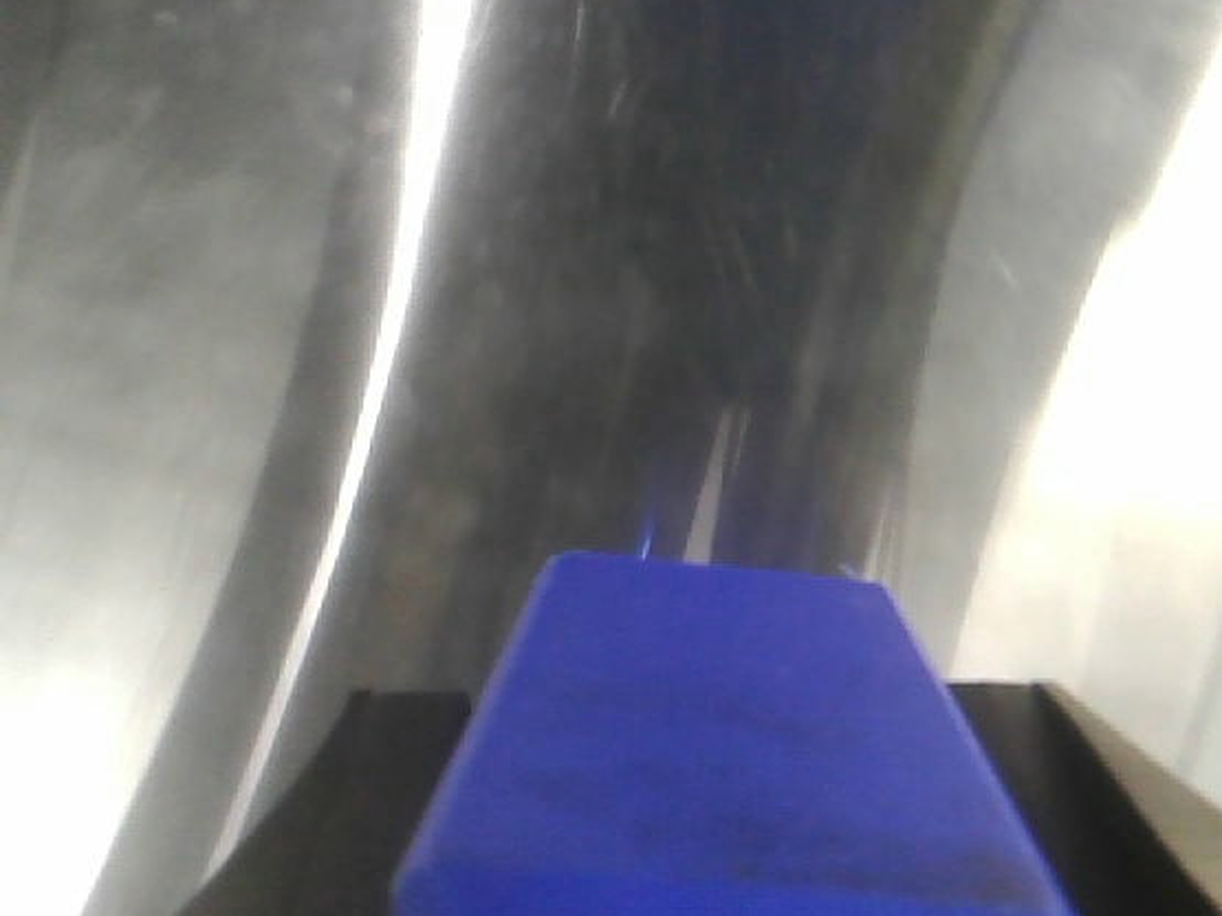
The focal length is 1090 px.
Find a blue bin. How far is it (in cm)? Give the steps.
Position in the image: (716, 811)
Edges: (437, 792), (1002, 792)
Span in pixels = 1002 - 437 = 565 px
Real span: about 3.7 cm
Depth = focal length * real span / span in pixels = 1090 * 3.7 / 565 = 7.1 cm
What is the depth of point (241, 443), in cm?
19.8
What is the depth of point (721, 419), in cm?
19.8
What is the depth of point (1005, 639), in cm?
20.0
